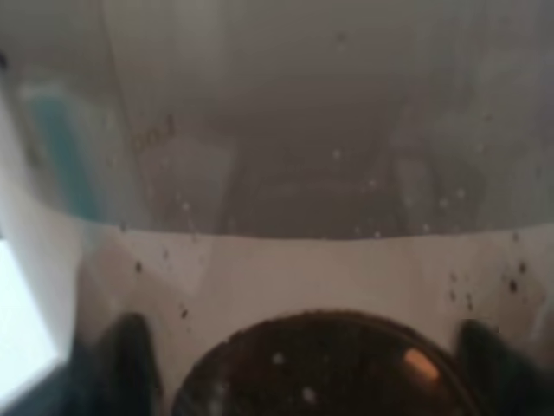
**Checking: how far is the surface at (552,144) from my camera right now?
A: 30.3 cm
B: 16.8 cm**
A: 30.3 cm

